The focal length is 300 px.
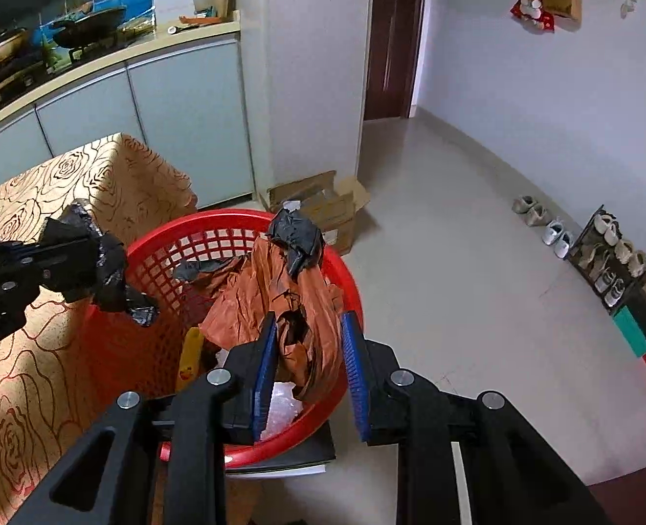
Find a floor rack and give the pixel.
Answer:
(609, 254)

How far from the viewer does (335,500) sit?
1.929 ft

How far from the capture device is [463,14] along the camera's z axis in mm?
1214

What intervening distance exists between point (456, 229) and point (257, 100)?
96.0 centimetres

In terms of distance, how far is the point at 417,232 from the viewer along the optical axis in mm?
1214

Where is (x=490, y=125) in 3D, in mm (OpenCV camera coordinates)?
(1035, -822, 1497)

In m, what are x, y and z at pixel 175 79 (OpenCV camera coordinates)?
(-0.475, -0.588, 0.757)

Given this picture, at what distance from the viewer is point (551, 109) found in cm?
107.4

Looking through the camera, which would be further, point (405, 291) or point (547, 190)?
point (547, 190)

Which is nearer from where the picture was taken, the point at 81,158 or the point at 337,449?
the point at 81,158

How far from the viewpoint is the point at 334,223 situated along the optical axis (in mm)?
973

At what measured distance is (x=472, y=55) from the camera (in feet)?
4.421

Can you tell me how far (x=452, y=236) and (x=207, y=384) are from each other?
4.219ft

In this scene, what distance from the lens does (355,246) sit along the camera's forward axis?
3.765ft

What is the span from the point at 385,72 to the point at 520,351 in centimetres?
181.4

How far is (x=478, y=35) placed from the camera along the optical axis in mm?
1222

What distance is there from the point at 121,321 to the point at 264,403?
0.657ft

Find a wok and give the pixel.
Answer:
(87,26)

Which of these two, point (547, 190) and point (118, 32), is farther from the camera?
point (547, 190)
